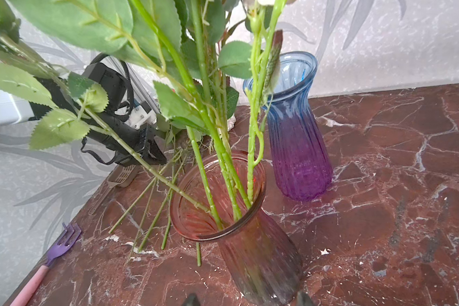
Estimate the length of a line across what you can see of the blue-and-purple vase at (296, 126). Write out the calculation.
Real span ≈ 23.2 cm
Opposite edges: (286, 52), (306, 200)
Apparent span = √((306 - 286)² + (200 - 52)²) = 149 px
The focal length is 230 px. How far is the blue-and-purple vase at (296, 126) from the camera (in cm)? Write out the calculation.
Distance = focal length · real span / apparent span = 230 · 23.2 / 149 = 35.8 cm
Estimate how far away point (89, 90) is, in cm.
17.7
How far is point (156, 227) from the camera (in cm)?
52.4
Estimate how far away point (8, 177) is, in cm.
59.6
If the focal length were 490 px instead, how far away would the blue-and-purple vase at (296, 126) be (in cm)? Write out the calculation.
Distance = focal length · real span / apparent span = 490 · 23.2 / 149 = 76.3 cm
